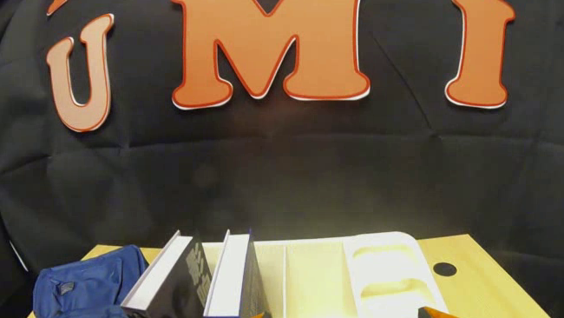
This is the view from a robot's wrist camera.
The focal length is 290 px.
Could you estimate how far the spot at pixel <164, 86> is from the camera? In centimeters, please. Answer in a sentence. Seen from the camera, the spot at pixel <164, 86> lies at a depth of 50 cm.
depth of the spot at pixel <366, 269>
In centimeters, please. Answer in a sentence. From the viewpoint of this photo, the spot at pixel <366, 269> is 31 cm away.
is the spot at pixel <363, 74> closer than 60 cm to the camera Yes.
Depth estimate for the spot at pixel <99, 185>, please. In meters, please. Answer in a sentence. The depth of the spot at pixel <99, 185> is 0.62 m.
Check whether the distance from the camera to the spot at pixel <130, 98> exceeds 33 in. No.
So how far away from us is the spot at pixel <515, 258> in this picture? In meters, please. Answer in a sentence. The estimated depth of the spot at pixel <515, 258> from the camera is 0.55 m.
